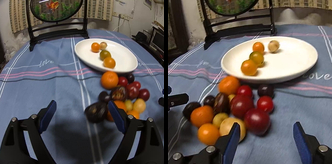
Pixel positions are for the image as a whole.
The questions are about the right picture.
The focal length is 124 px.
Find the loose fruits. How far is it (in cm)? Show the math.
Pixel: (237, 108)
Endpoints: (232, 114), (249, 97)
Size in the image = √((249 - 232)² + (114 - 97)²) = 24 px
Actual size ≈ 3.8 cm
Depth = focal length × actual size / size in the image = 124 × 3.8 / 24 = 19.6 cm
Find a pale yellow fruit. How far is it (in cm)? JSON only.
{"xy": [226, 126], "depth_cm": 16.1}
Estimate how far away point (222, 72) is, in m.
0.317
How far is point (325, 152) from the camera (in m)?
0.069
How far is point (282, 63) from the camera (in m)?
0.310
